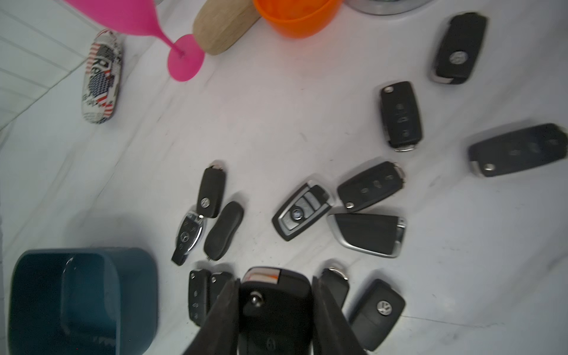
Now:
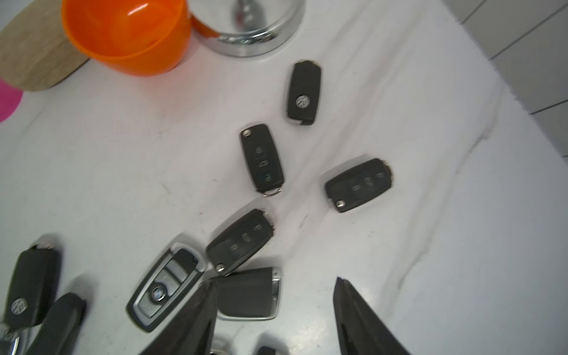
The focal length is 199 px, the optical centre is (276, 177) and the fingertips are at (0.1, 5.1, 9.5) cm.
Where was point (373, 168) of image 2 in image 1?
[544, 133]
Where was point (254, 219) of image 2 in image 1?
[386, 170]
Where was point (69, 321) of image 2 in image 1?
[235, 219]
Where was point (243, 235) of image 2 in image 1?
[374, 181]
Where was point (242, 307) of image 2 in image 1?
[366, 241]
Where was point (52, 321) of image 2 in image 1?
[224, 216]
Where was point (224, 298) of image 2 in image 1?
[349, 230]
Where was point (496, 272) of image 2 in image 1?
out of view
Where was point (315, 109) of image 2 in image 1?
[471, 66]
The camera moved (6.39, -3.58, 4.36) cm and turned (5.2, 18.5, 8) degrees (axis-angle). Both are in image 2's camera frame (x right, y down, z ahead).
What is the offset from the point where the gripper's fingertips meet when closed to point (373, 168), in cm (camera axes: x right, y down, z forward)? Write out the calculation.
In image 1: (544, 133)
Lens distortion: small
Corrected for the turn = (544, 133) rotated by (-5.2, -18.5, -8) degrees = (408, 138)
Shift in x = 408 − 373 = 35 px
Pixels from centre = 408 − 276 = 132 px
Depth = (focal length × move right − pixels from centre × move ahead) ÷ shift = (199 × 6.39 − 132 × 4.36) ÷ 35 = (1271.61 − 575.52) ÷ 35 = 696.09 ÷ 35 = 19.9 cm
Right of the camera = (x − centre x) × depth ÷ focal length = (373 − 276) × 19.9 ÷ 199 = 9.7 cm
Down from the camera = (y − centre y) × depth ÷ focal length = (168 − 177) × 19.9 ÷ 199 = -0.9 cm
From the fingertips = (right, down, depth) − fingertips = (9.7, -0.9, 19.9) − (0.1, 5.1, 9.5) = (9.6, -6.0, 10.4) cm
Would the fingertips close on that exact spot? no
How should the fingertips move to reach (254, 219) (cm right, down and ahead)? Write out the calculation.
In image 1: (386, 170)
Lens distortion: small
Corrected for the turn = (386, 170) rotated by (-5.2, -18.5, -8) degrees = (312, 179)
Shift in x = 312 − 254 = 58 px
Pixels from centre = 312 − 276 = 36 px
Depth = (focal length × move right − pixels from centre × move ahead) ÷ shift = (199 × 6.39 − 36 × 4.36) ÷ 58 = (1271.61 − 156.96) ÷ 58 = 1114.65 ÷ 58 = 19.2 cm
Right of the camera ≈ -2.1 cm
Down from the camera ≈ 3.8 cm
From the fingertips = (right, down, depth) − fingertips = (-2.1, 3.8, 19.2) − (0.1, 5.1, 9.5) = (-2.2, -1.3, 9.7) cm
Would the fingertips close on that exact spot? no
